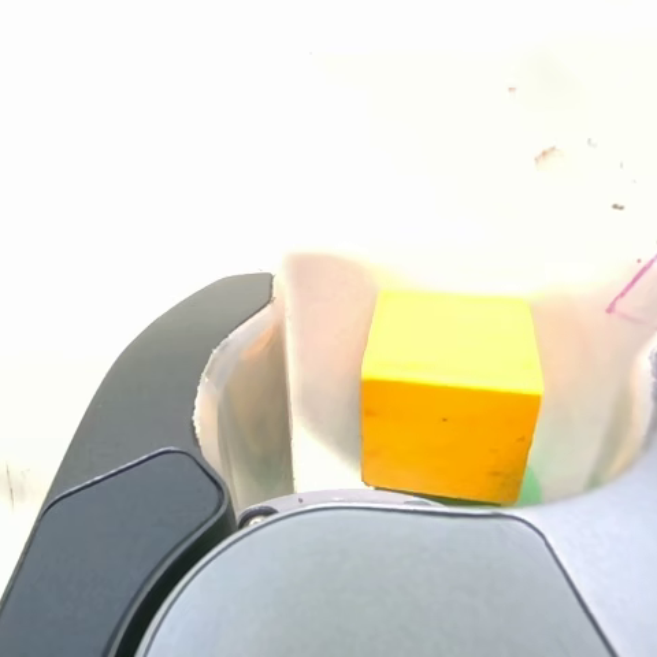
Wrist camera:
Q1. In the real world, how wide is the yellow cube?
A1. approx. 4.0 centimeters

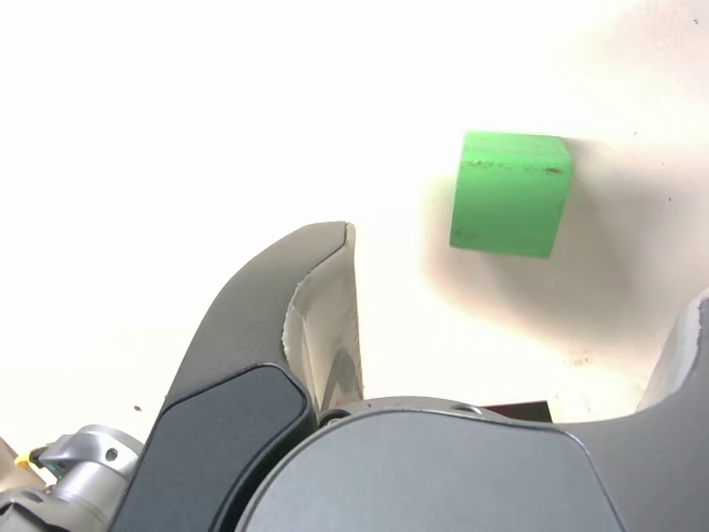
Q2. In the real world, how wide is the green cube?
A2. approx. 3.9 centimeters

